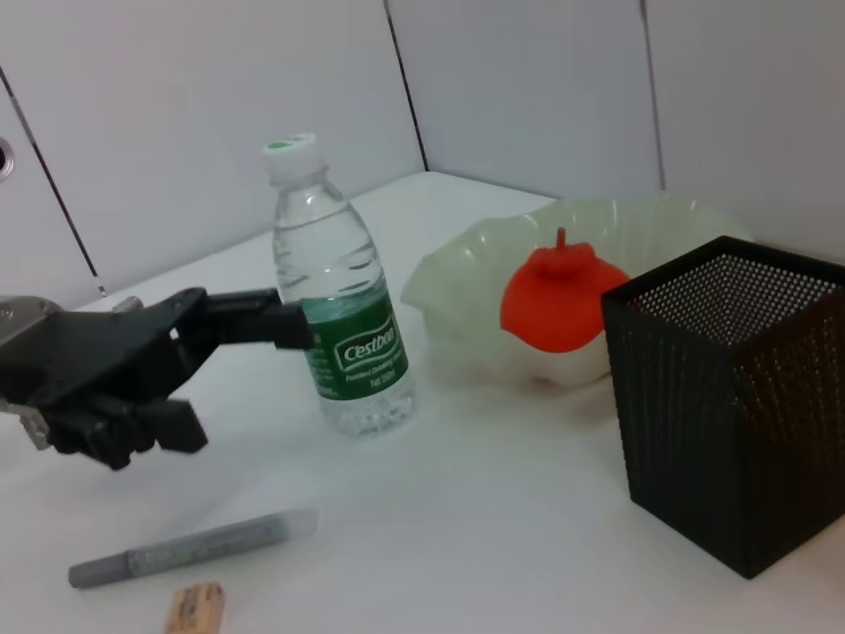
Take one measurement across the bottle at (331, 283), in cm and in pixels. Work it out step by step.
Real size ≈ 18.0 cm
Edge pixels: (287, 137), (378, 433)
Size in pixels = √((378 - 287)² + (433 - 137)²) = 310 px
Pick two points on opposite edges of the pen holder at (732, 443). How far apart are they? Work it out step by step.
Real size ≈ 13.8 cm
Edge pixels: (723, 238), (723, 562)
Size in pixels = 562 - 238 = 324 px
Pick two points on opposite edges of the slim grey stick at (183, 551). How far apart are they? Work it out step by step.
Real size ≈ 12.9 cm
Edge pixels: (69, 580), (317, 518)
Size in pixels = √((317 - 69)² + (580 - 518)²) = 256 px
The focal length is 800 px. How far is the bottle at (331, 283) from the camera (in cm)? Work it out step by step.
Depth = focal length · real size / size in pixels = 800 · 18.0 / 310 = 46.5 cm
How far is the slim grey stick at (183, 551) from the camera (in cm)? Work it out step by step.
Depth = focal length · real size / size in pixels = 800 · 12.9 / 256 = 40.3 cm
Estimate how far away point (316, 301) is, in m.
0.445
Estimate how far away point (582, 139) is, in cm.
70.8
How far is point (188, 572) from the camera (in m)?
0.412
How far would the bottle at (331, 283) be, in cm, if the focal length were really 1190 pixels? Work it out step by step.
Depth = focal length · real size / size in pixels = 1190 · 18.0 / 310 = 69.1 cm
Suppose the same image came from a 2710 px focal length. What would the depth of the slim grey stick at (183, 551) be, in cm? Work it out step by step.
Depth = focal length · real size / size in pixels = 2710 · 12.9 / 256 = 136.6 cm
